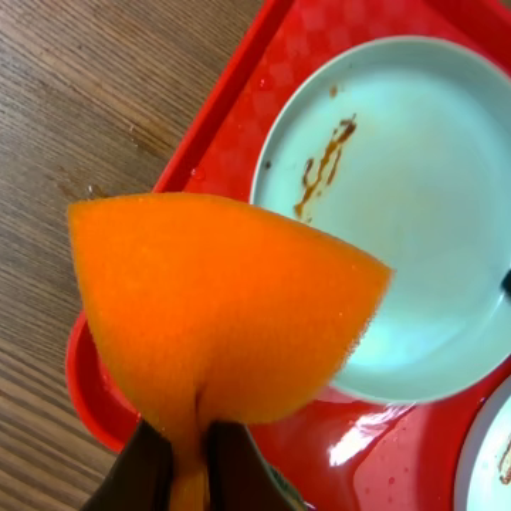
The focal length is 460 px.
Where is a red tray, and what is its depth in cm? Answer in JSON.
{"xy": [358, 463], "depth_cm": 25.9}
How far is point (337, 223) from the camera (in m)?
0.25
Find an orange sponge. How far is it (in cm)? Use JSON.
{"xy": [232, 298], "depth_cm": 9.2}
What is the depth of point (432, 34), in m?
0.26
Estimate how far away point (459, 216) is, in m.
0.26
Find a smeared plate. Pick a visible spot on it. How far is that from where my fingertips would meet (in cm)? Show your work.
Where the fingertips would meet: pixel (189, 420), depth ~ 9.5 cm
Smeared plate: pixel (437, 193), depth ~ 25.9 cm
Ahead = object depth - fingertip depth = 25.9 - 9.5 = 16.4 cm
Right of the fingertips ~ 13.8 cm
Down from the fingertips ~ -6.9 cm
Straight-line distance = sqrt(ahead**2 + right**2 + down**2) = sqrt(16.4**2 + 13.8**2 + (-6.9)**2) = 22.5 cm
